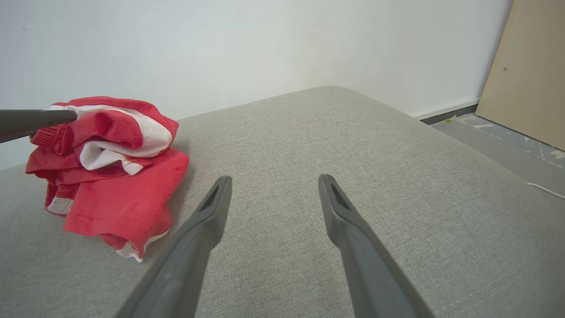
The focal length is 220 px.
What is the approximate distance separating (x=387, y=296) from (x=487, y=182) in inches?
10.25

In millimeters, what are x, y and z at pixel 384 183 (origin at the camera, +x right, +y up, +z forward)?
(110, -8, 235)

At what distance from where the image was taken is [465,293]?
158 mm

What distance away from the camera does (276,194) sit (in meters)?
0.238

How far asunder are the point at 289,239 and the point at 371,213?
0.083 m

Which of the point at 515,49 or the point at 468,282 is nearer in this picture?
the point at 468,282

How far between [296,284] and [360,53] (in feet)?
2.472

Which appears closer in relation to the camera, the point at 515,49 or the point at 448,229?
the point at 448,229

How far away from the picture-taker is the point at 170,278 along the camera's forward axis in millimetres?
61

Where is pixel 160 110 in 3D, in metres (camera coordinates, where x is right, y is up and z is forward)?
(-0.364, 0.194, 0.628)

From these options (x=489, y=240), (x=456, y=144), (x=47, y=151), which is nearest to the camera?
(x=489, y=240)

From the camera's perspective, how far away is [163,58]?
564 mm

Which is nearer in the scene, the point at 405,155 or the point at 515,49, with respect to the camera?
the point at 405,155

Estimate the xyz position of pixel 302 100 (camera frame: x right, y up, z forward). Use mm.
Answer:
(38, 156, 449)

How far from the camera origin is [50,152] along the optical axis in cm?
21.9

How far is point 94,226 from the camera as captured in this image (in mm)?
188

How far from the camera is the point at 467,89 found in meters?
0.899

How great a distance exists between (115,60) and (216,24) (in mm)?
275

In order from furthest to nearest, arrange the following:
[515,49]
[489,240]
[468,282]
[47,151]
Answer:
1. [515,49]
2. [47,151]
3. [489,240]
4. [468,282]

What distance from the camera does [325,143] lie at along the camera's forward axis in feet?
0.987

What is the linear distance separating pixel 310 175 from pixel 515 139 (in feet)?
3.280

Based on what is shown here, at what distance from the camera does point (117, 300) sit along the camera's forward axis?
174 millimetres

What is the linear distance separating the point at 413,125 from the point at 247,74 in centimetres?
49.4
